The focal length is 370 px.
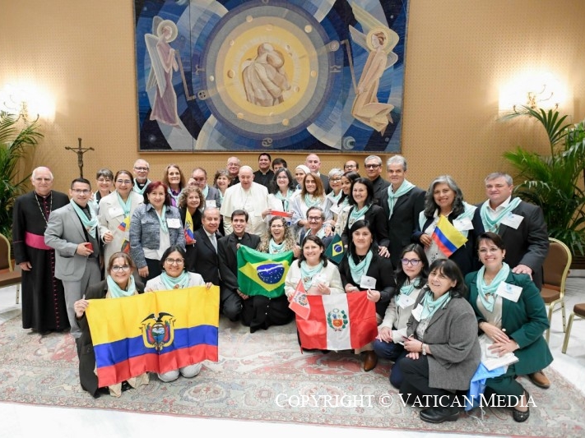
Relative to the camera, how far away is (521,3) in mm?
5950

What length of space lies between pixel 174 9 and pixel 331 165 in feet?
12.1

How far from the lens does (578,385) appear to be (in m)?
3.20

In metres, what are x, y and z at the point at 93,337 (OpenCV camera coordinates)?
(-1.51, 0.90, 2.74)

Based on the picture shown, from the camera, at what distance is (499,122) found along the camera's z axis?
6163 millimetres

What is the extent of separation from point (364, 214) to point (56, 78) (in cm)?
610

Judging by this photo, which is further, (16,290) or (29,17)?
(29,17)

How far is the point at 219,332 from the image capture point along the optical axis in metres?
4.07

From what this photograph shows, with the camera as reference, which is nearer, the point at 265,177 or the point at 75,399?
the point at 75,399

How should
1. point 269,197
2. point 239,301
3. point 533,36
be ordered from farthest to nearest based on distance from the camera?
point 533,36
point 269,197
point 239,301

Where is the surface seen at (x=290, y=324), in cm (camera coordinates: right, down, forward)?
(-3, 123, 433)

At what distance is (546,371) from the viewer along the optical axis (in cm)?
339

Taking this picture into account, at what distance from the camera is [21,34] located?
6.36 metres

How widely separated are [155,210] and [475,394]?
3233mm

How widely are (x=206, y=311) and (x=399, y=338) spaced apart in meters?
1.61

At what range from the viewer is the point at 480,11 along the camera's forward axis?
5.98 metres

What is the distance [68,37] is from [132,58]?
3.98ft

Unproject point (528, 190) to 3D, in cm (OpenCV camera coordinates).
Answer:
(361, -44, 584)

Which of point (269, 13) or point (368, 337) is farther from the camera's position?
point (269, 13)

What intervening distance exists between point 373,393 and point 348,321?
600 millimetres

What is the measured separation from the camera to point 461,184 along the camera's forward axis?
6365 millimetres

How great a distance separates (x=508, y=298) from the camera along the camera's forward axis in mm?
2756

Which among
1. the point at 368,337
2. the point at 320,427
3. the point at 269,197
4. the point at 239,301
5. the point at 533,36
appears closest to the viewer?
the point at 320,427
